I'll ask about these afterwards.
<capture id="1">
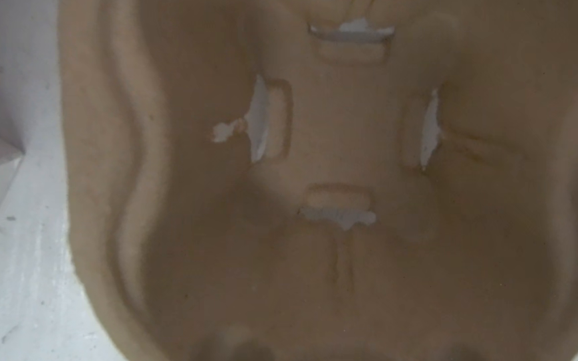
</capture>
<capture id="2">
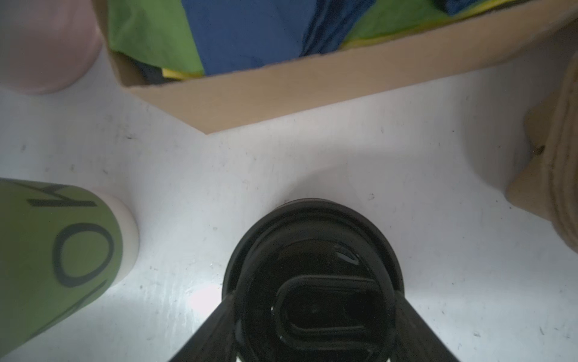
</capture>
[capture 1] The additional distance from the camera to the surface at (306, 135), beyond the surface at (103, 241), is 35 millimeters.
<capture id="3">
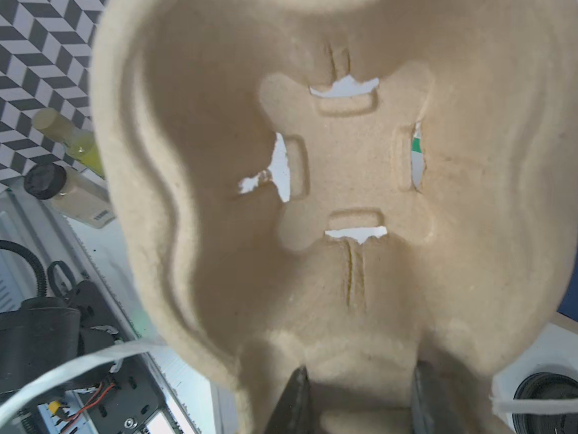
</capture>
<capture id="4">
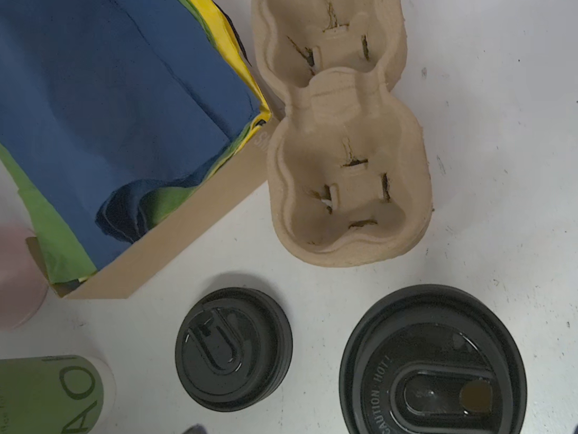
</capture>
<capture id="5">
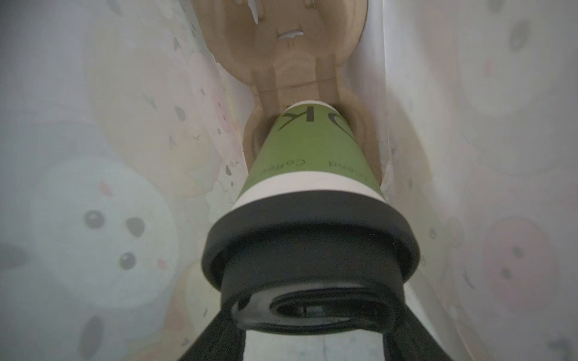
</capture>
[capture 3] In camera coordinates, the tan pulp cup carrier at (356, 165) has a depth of 99 millimeters.
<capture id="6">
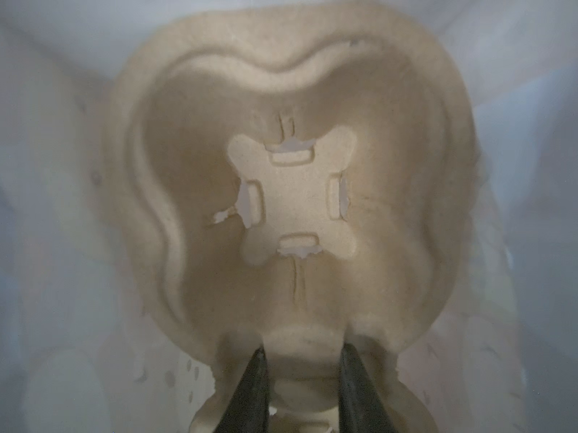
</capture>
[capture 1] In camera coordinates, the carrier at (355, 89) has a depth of 108 millimeters.
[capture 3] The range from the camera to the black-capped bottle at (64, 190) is 457 millimeters.
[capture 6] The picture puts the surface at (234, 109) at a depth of 79 millimeters.
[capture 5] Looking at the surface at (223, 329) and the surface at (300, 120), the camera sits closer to the surface at (223, 329).
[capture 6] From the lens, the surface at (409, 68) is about 66 millimeters away.
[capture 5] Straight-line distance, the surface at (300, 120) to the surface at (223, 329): 97 millimeters.
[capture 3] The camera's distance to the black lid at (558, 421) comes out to 334 millimeters.
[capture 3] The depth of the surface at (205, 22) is 70 millimeters.
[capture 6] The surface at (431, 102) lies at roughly 70 millimeters from the camera.
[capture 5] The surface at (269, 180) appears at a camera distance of 73 millimeters.
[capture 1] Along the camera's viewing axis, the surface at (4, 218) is 124 millimeters out.
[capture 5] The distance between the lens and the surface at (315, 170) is 73 millimeters.
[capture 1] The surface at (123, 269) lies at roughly 79 millimeters from the camera.
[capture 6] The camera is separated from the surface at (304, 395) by 67 millimeters.
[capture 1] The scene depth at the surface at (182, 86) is 82 millimeters.
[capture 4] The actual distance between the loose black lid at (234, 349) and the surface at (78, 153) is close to 157 millimeters.
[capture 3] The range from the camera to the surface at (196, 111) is 80 millimeters.
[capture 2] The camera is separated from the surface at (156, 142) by 133 millimeters.
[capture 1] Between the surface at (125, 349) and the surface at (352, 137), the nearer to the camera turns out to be the surface at (125, 349).
